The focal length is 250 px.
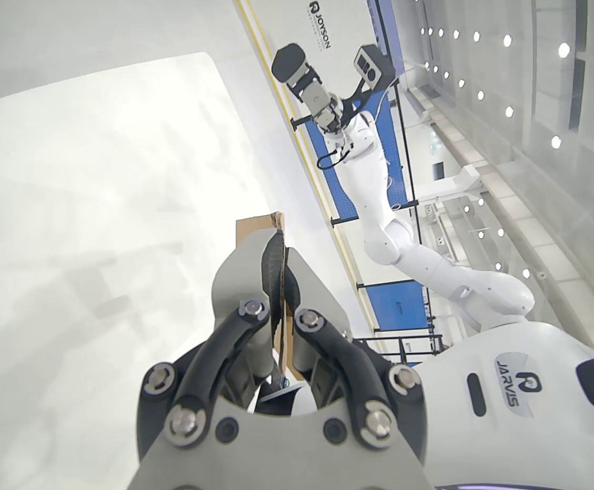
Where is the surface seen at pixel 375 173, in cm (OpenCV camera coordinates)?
(18.1, -16.5, 59.3)

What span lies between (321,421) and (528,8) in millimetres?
5773

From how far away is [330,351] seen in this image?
7.8 cm

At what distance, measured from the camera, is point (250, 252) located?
116 mm

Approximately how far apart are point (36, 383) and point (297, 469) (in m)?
0.288

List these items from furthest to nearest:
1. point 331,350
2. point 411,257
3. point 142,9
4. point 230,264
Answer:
point 142,9, point 411,257, point 230,264, point 331,350

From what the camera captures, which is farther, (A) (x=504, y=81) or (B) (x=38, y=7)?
(A) (x=504, y=81)

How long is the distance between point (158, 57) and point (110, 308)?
1497mm

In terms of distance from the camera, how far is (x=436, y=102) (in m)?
6.022

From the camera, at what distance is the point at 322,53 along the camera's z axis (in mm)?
2500

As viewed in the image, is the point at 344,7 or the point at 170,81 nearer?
the point at 170,81

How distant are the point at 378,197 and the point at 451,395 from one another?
1.411 ft

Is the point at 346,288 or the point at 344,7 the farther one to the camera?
the point at 346,288

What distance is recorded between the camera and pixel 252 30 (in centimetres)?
248.5

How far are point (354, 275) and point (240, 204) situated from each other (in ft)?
12.240

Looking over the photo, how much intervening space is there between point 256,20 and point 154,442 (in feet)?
10.935

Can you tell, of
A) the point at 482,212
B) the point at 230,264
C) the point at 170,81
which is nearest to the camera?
the point at 230,264

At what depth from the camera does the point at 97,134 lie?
0.972 ft

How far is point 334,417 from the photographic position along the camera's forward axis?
0.199ft

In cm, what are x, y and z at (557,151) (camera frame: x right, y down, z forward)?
(391.9, -140.8, 370.1)

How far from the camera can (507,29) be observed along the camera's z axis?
3846 mm

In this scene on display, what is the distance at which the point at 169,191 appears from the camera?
393 millimetres

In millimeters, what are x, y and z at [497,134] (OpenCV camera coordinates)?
(3855, -2120, 4862)
